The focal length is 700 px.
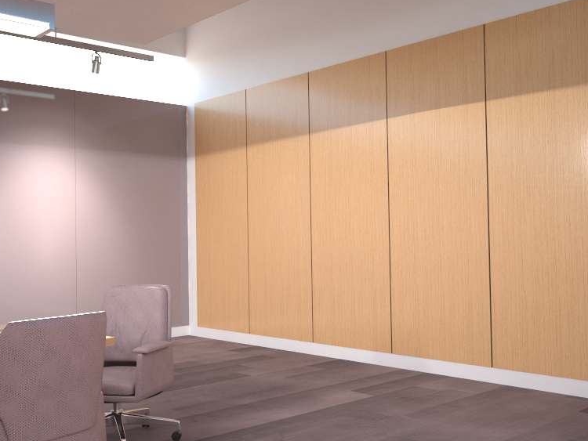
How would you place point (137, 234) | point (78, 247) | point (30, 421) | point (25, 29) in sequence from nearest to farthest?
point (30, 421) → point (25, 29) → point (78, 247) → point (137, 234)

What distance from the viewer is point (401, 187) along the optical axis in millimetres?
6552

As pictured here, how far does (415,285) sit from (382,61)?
218cm

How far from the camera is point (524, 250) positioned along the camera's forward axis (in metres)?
5.61

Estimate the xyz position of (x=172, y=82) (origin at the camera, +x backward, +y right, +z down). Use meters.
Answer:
(-9.50, -1.65, -1.88)

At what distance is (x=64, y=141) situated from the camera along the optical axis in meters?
8.11

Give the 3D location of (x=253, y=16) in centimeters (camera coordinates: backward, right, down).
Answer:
(-822, -48, -241)

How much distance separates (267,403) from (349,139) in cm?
296

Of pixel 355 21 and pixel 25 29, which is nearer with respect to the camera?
pixel 25 29

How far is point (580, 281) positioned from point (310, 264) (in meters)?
2.97

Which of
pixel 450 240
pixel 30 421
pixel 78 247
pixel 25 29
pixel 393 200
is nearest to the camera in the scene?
pixel 30 421

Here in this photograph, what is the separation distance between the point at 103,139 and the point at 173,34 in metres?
1.78

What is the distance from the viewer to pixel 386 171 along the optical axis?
263 inches

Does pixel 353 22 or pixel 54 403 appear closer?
pixel 54 403

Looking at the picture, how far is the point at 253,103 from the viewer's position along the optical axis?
323 inches

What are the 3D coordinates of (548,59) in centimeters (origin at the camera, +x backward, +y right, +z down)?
(-547, 201, -127)

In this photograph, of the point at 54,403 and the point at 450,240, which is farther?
the point at 450,240

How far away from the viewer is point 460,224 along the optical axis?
6057 mm

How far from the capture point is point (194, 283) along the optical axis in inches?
358

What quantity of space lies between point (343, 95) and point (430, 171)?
139 centimetres

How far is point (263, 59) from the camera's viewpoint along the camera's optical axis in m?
8.07

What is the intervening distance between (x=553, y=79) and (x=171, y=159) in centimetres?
516

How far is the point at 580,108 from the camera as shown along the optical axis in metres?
5.27
